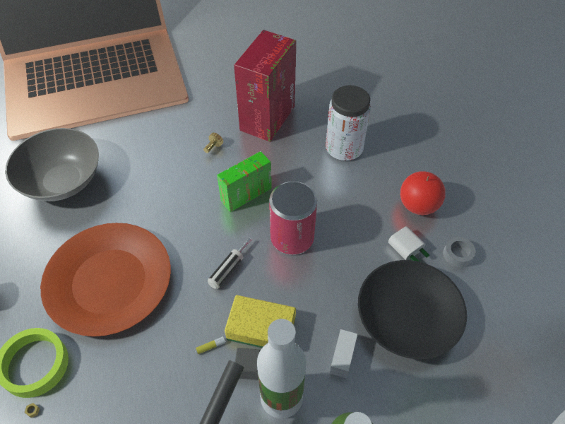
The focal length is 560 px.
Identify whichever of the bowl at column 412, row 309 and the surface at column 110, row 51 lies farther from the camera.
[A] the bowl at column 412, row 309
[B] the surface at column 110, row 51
[B]
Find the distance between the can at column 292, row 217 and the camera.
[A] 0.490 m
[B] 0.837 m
[B]
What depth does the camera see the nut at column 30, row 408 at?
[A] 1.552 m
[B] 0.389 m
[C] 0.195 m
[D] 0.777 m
[D]
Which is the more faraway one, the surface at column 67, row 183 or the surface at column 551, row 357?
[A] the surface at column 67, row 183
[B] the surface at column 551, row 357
[A]
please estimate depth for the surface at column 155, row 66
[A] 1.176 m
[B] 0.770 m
[A]
